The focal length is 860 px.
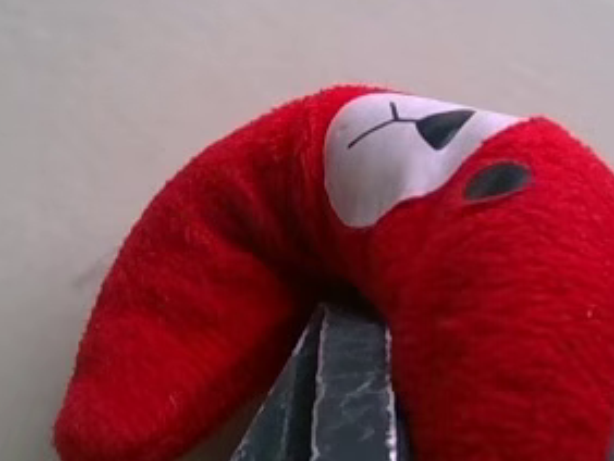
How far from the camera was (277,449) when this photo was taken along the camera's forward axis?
65 millimetres

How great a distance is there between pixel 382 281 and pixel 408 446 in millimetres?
18

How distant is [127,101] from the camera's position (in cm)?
12.5

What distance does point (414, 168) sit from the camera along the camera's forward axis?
0.078 metres

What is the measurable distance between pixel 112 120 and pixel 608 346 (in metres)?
0.084

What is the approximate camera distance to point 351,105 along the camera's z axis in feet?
0.298

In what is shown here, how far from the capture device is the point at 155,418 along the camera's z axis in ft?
0.295

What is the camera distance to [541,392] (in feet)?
0.192

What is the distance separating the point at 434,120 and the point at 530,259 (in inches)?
0.91

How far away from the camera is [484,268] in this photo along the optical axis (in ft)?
0.208

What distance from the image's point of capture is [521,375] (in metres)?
0.059

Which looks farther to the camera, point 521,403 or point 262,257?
point 262,257

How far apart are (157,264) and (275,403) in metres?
0.030

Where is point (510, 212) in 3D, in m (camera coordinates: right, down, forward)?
(0.016, -0.001, 0.065)

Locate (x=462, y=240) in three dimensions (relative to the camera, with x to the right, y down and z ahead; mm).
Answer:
(12, 1, 67)

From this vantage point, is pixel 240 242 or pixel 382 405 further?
pixel 240 242

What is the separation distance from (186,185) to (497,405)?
0.050m

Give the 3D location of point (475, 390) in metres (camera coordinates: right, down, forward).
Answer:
(0.012, 0.011, 0.060)

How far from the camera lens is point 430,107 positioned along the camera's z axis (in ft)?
0.273
